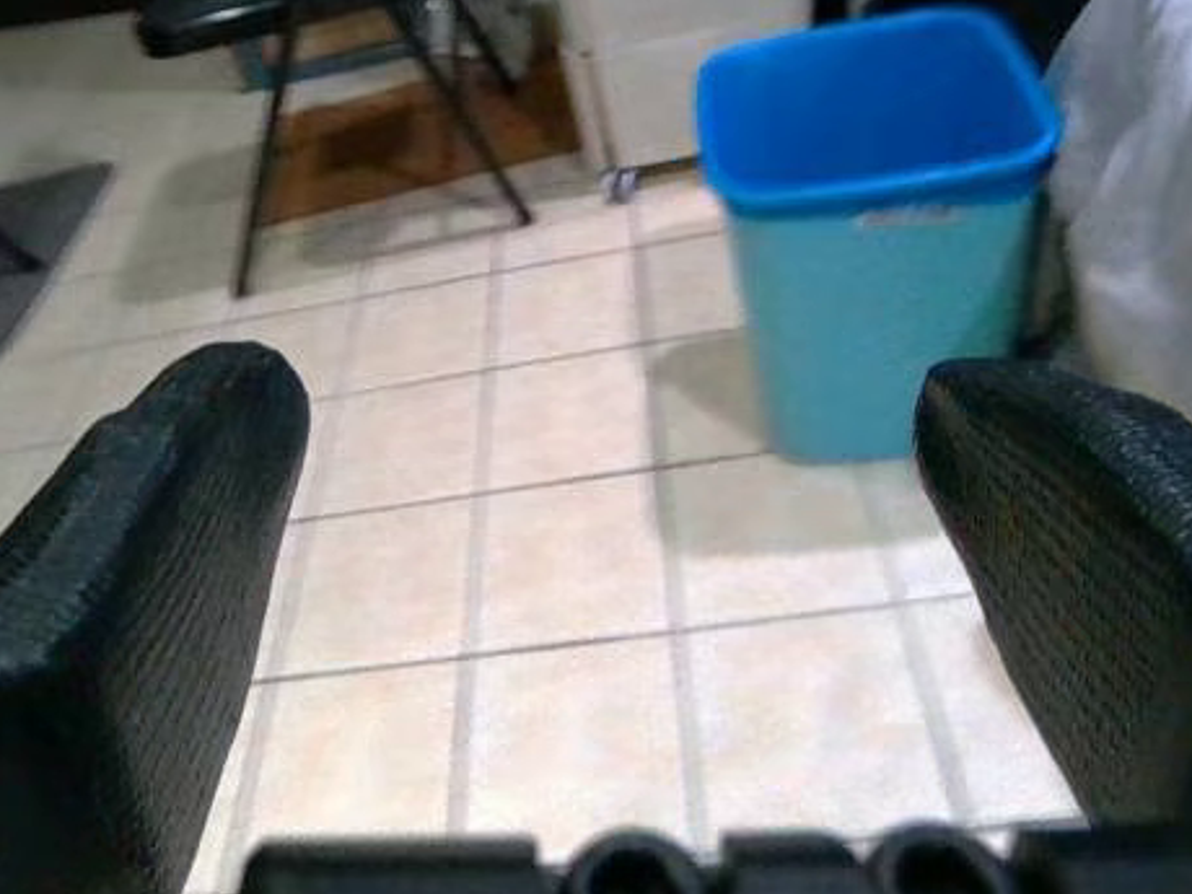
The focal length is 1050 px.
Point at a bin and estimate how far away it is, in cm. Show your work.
Location: (890, 213)
Opposite edges: (737, 266), (1037, 206)
Apparent size = √((1037 - 737)² + (266 - 206)²) = 306 px
Physical size ≈ 23.3 cm
Depth = focal length × physical size / apparent size = 1050 × 23.3 / 306 = 80.0 cm
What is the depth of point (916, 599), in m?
0.885
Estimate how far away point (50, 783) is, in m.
0.063
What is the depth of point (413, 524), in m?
1.098
